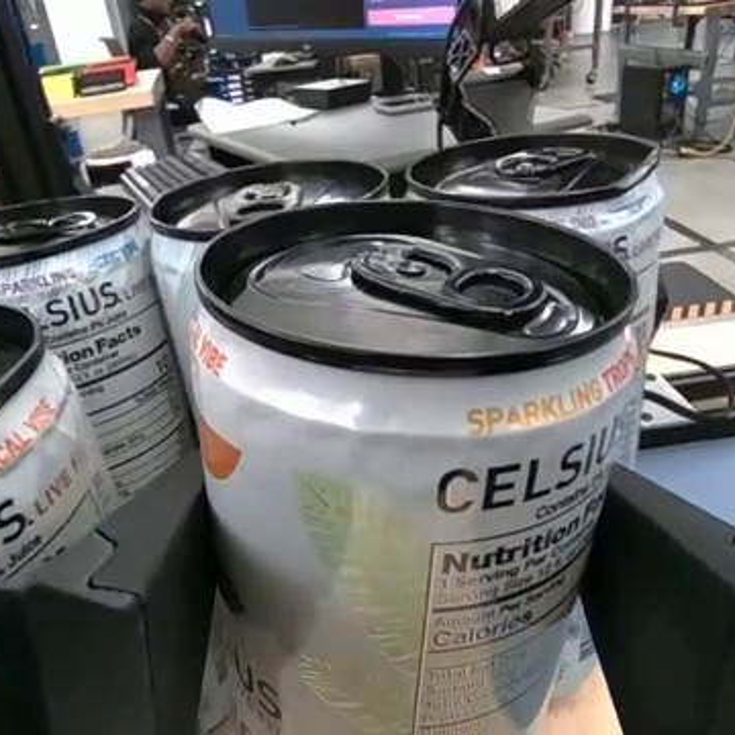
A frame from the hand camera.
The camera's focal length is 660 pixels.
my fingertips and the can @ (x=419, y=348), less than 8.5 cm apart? Yes
